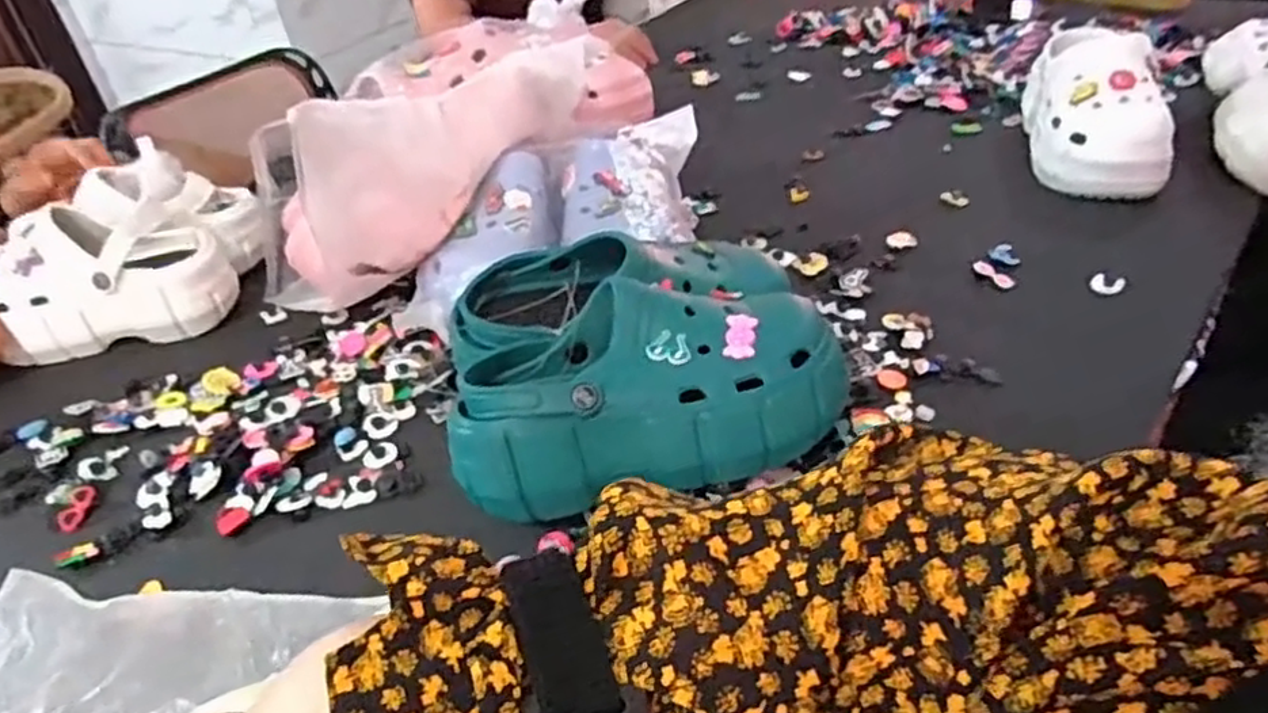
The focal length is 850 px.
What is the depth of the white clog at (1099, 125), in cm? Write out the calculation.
Opposite edges: (1097, 26), (1097, 201)
True size: about 18.5 cm
Size in pixels = 201 - 26 = 175 px
Distance = focal length * true size / size in pixels = 850 * 18.5 / 175 = 89.9 cm
